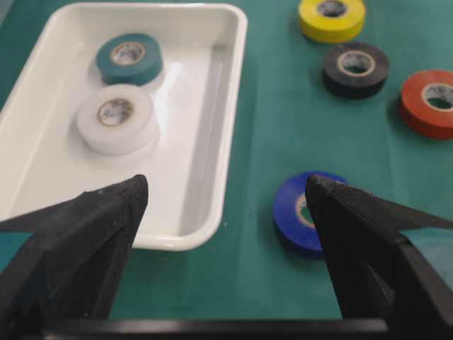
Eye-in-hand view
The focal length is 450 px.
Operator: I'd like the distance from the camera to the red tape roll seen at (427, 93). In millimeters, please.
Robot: 447 millimeters.
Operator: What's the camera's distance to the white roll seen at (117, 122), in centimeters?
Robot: 45.0 centimeters.
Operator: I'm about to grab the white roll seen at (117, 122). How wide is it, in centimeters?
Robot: 7.4 centimeters.
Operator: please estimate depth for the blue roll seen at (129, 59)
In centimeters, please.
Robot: 50.3 centimeters.
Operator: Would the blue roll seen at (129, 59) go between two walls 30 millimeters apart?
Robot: No.
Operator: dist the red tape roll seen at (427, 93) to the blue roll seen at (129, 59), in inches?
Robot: 12.4 inches.
